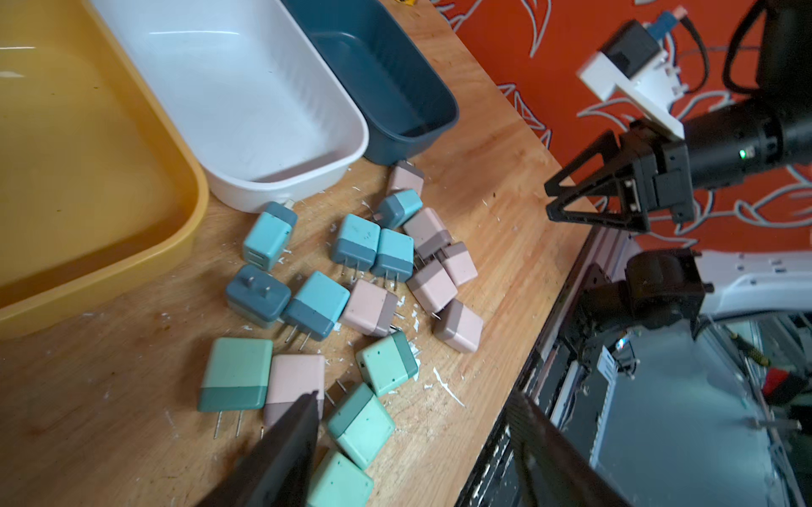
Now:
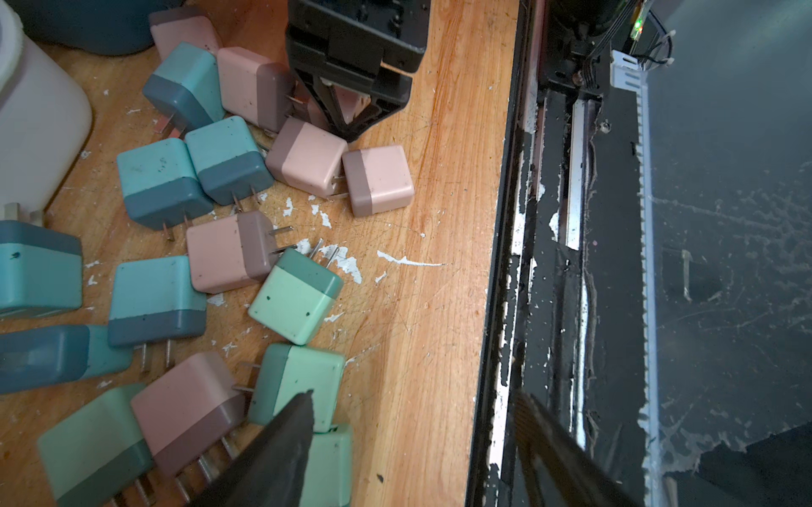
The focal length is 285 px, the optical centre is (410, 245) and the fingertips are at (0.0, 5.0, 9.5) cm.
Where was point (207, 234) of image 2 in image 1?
[368, 290]
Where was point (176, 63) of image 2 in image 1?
[407, 197]
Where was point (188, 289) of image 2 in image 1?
[339, 312]
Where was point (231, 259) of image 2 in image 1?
[373, 314]
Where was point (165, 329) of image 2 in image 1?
[318, 327]
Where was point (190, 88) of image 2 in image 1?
[405, 213]
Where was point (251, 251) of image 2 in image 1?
[383, 317]
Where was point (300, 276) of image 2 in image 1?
[400, 353]
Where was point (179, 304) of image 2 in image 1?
[333, 318]
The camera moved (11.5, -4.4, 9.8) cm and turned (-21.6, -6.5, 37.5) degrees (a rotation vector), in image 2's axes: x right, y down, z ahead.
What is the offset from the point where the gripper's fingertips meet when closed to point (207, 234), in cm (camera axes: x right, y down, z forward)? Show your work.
Same point in image 1: (368, 290)
Lens distortion: small
Corrected for the turn = (368, 290) rotated by (21.6, 6.5, -37.5) degrees = (400, 195)
Shift in x = 400 − 207 = 193 px
Pixels from centre = 400 − 410 = -10 px
Depth = (focal length × move right − pixels from centre × move ahead) / shift = (285 × 11.5 − (-10) × 9.8) / 193 = (3277.5 − (-98)) / 193 = 3375.5 / 193 = 17.5 cm
Right of the camera = (x − centre x) × depth / focal length = (207 − 410) × 17.5 / 285 = -12.5 cm
Down from the camera = (y − centre y) × depth / focal length = (234 − 245) × 17.5 / 285 = -0.7 cm
Offset = (right, down, depth) − fingertips = (-12.5, -0.7, 17.5) − (0.0, 5.0, 9.5) = (-12.5, -5.7, 8.0) cm
Between the fingers? no
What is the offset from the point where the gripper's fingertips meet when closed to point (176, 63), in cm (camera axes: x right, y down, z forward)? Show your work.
Same point in image 1: (407, 197)
Lens distortion: small
Corrected for the turn = (407, 197) rotated by (21.6, 6.5, -37.5) degrees = (369, 85)
Shift in x = 369 − 176 = 193 px
Pixels from centre = 369 − 410 = -41 px
Depth = (focal length × move right − pixels from centre × move ahead) / shift = (285 × 11.5 − (-41) × 9.8) / 193 = (3277.5 − (-401.8)) / 193 = 3679.3 / 193 = 19.1 cm
Right of the camera ≈ -15.8 cm
Down from the camera ≈ -11.5 cm
Offset = (right, down, depth) − fingertips = (-15.8, -11.5, 19.1) − (0.0, 5.0, 9.5) = (-15.8, -16.5, 9.6) cm
Between the fingers? no
